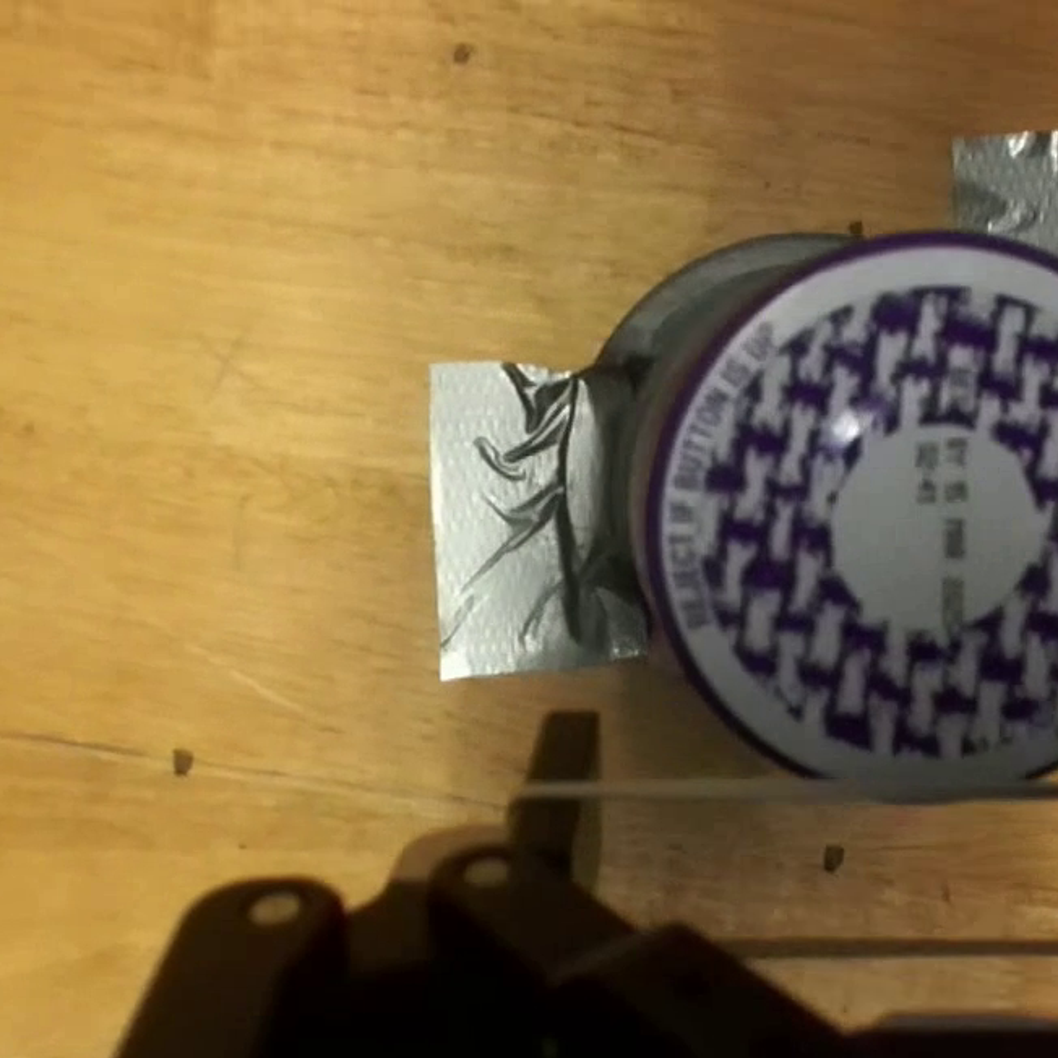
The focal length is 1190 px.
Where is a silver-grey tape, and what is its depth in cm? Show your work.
Position in the image: (539, 610)
Edges: (528, 365), (544, 668)
Size in pixels = √((544 − 528)² + (668 − 365)²) = 303 px
Physical size ≈ 6.8 cm
Distance from the camera = focal length × physical size ÷ size in pixels = 1190 × 6.8 ÷ 303 = 26.7 cm
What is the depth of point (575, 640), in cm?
27.2
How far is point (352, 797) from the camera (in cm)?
27.7
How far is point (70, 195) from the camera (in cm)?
25.7
